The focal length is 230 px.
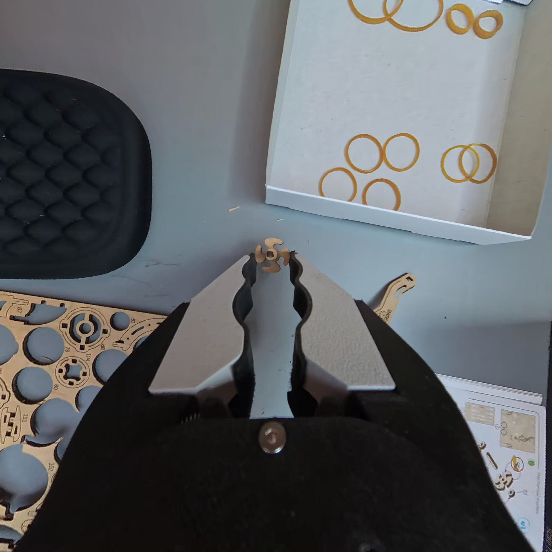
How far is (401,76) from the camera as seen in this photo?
0.169 meters

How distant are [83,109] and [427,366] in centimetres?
21.8

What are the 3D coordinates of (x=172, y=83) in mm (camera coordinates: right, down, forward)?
(-71, -133, 161)

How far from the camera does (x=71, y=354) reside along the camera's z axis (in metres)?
0.158

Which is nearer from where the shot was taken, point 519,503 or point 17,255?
point 17,255

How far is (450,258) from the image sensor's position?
0.577ft

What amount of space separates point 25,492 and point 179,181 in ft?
0.791

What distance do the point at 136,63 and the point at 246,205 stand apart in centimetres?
12.1

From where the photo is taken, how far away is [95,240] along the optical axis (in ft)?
0.469

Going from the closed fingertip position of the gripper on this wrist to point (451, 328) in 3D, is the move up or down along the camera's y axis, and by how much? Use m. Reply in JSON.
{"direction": "down", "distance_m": 0.053}

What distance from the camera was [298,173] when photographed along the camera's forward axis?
16.7 cm

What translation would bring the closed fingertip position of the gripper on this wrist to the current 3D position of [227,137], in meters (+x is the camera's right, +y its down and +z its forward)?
(-0.033, -0.085, 0.011)

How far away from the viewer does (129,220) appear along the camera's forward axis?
147 millimetres

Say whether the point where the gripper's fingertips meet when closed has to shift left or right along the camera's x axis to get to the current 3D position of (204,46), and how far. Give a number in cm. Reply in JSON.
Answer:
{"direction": "left", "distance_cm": 4.8}

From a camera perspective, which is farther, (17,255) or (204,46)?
(204,46)

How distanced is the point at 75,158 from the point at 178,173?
0.190ft

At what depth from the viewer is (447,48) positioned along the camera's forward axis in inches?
6.71

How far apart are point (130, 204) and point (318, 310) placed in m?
0.135

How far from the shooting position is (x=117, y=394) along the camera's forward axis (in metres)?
0.062

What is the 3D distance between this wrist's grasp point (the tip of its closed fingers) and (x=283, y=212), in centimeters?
3.7

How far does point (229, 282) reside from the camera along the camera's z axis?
0.351 ft

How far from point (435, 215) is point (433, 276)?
4.5 centimetres

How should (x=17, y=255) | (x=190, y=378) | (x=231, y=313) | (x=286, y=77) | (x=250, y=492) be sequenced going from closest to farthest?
(x=250, y=492), (x=190, y=378), (x=231, y=313), (x=17, y=255), (x=286, y=77)

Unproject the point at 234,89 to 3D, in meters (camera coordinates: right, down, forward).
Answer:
(-0.029, -0.132, 0.163)

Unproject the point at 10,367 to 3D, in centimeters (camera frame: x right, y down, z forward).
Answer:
(-17.7, 6.1, 15.5)

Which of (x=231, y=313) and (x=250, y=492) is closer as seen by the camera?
(x=250, y=492)

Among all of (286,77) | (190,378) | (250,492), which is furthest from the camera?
(286,77)
